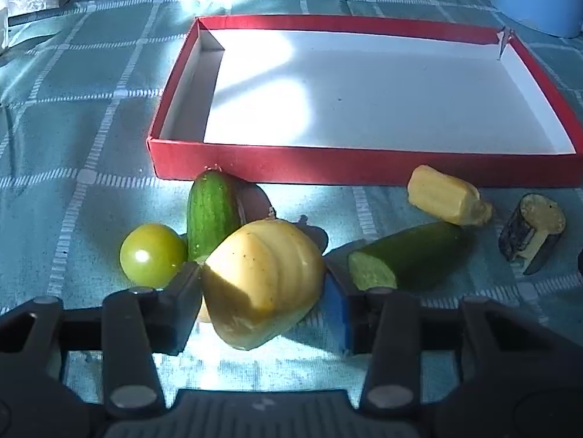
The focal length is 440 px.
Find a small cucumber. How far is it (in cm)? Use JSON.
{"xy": [216, 214], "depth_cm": 22.2}
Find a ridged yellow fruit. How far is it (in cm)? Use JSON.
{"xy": [262, 280], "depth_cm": 13.5}
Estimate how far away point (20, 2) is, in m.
0.484
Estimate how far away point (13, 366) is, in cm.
6.1
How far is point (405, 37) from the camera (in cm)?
39.5
